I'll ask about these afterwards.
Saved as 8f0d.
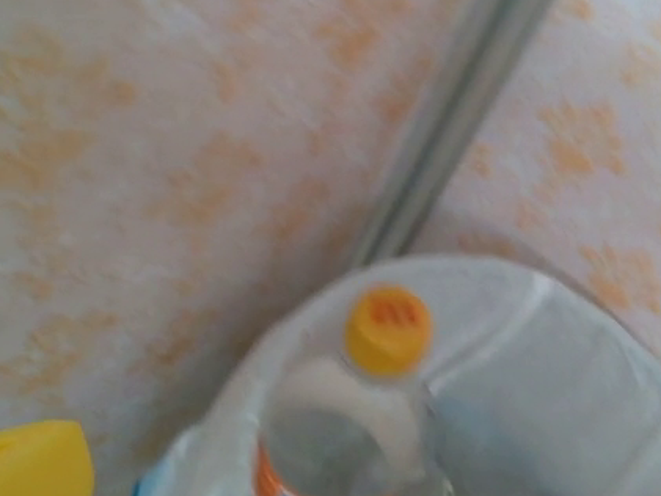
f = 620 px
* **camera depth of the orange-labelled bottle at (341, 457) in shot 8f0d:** 10.4 inches
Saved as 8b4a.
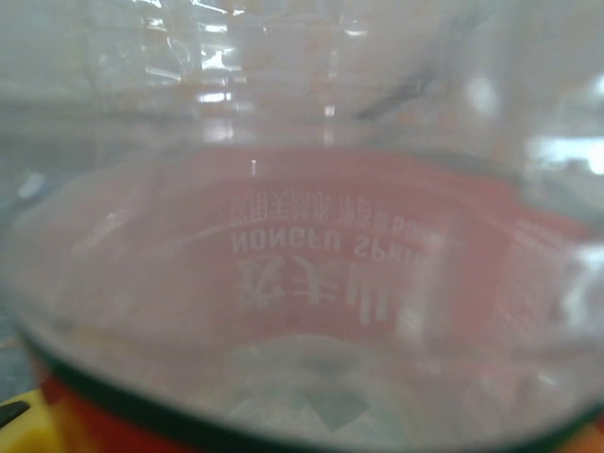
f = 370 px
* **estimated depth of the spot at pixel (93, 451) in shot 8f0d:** 14.4 inches
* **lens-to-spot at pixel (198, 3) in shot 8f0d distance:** 7.1 inches
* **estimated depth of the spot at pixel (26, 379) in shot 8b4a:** 11.7 inches
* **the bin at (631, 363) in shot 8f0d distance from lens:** 13.9 inches
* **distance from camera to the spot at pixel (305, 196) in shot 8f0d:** 13.5 inches
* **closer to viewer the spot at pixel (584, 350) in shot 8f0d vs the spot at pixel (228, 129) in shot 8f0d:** the spot at pixel (228, 129) in shot 8f0d
